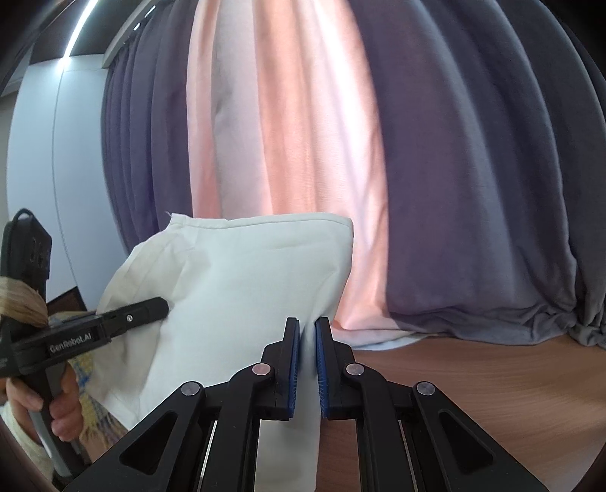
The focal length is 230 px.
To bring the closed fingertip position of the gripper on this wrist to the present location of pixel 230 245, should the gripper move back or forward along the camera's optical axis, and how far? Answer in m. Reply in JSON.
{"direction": "forward", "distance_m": 0.049}

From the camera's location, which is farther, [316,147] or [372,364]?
[372,364]

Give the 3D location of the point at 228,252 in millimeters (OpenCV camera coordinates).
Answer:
(-56, -5, 175)

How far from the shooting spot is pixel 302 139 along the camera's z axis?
1.213 feet

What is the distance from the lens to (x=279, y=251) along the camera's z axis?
6.41 inches

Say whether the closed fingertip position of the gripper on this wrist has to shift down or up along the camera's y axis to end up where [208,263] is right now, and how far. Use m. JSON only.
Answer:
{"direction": "up", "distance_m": 0.032}

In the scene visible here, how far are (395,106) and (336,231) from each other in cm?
31.2

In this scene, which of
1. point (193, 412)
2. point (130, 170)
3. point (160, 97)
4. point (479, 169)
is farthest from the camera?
point (130, 170)

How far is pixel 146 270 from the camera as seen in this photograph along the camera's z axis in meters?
0.166

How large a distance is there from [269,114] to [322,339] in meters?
0.397

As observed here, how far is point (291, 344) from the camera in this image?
90 mm

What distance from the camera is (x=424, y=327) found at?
42.7 centimetres

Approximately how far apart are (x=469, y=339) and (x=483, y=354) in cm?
5.2

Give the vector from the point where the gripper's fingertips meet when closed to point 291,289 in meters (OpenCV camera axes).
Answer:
(-0.008, -0.017, 0.016)

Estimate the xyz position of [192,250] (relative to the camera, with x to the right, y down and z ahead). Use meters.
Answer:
(-0.095, -0.007, 0.189)

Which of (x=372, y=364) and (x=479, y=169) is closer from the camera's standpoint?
(x=479, y=169)

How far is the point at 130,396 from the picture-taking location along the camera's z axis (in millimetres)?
117

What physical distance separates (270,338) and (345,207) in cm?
27.1

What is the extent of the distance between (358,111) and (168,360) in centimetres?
42.0

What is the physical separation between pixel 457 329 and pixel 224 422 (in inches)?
19.92

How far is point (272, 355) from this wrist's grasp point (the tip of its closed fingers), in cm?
4.6

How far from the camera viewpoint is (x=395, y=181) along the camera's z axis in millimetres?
379

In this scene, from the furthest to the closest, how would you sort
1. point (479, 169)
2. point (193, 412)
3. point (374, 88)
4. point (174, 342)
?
1. point (374, 88)
2. point (479, 169)
3. point (174, 342)
4. point (193, 412)

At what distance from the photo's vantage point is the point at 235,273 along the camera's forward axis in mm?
162

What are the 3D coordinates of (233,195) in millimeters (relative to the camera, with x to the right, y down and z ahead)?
(-120, -110, 392)

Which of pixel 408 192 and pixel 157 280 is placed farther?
pixel 408 192

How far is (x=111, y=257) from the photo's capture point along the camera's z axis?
71.6 cm
